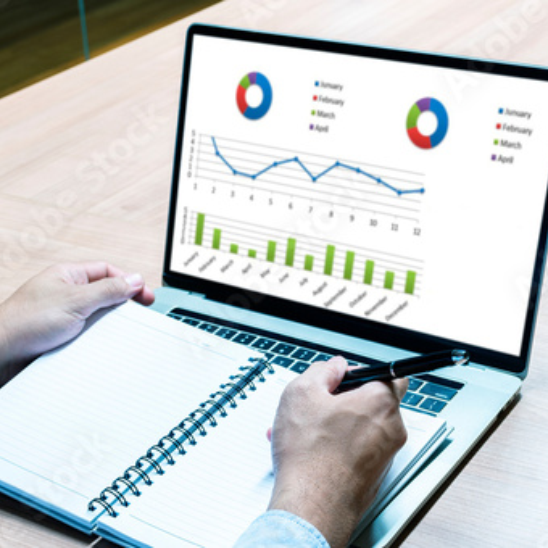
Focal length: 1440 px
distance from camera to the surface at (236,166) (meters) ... 1.29
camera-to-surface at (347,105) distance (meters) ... 1.24
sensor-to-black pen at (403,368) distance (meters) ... 1.09
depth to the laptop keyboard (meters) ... 1.23
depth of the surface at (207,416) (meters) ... 1.14
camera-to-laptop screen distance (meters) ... 1.23
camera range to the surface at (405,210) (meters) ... 1.22
